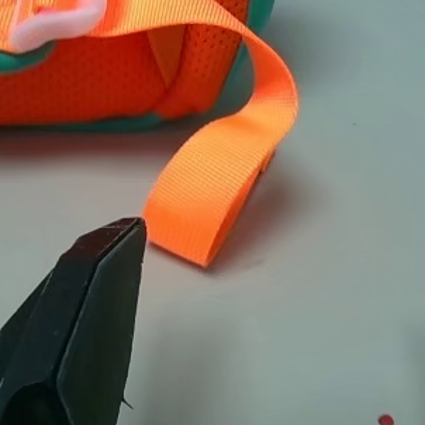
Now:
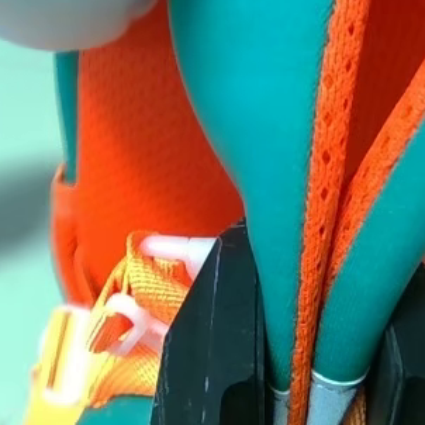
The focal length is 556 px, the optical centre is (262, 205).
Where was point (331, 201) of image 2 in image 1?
out of view
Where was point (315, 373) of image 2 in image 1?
out of view
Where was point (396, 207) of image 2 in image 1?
out of view
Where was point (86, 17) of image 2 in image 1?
out of view
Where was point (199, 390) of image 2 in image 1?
on the gripper
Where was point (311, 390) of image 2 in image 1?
out of view
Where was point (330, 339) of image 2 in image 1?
out of view
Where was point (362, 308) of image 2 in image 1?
out of view
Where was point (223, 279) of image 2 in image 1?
on the gripper
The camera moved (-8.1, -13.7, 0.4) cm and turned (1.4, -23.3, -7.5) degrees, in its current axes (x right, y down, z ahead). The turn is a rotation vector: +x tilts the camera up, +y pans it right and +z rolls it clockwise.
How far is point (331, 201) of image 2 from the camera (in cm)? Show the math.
Match in image 1: out of view, so can't triangulate
Depth ≈ 8.4 cm
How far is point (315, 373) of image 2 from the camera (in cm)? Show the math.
Match in image 1: out of view, so can't triangulate
Depth ≈ 9.0 cm
